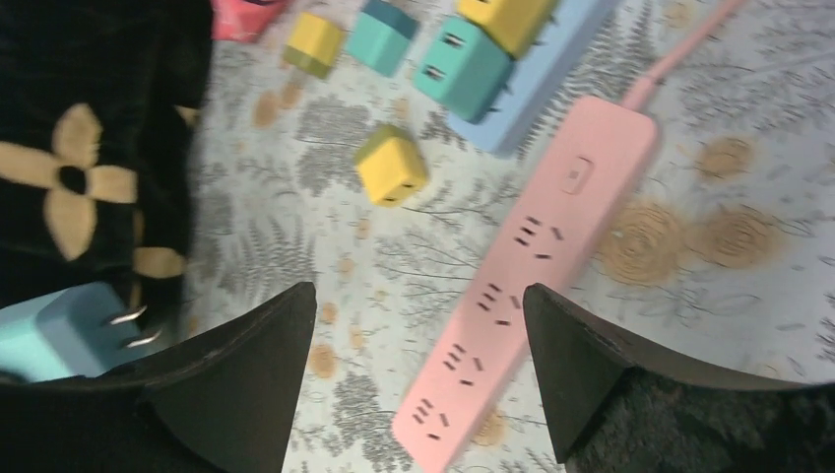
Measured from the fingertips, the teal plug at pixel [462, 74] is 124 millimeters away.
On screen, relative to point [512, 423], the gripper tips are higher.
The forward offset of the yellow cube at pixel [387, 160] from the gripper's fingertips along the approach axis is 148 millimeters.
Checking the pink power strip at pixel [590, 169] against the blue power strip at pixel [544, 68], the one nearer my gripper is the pink power strip.
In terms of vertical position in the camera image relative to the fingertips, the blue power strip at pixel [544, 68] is further up.
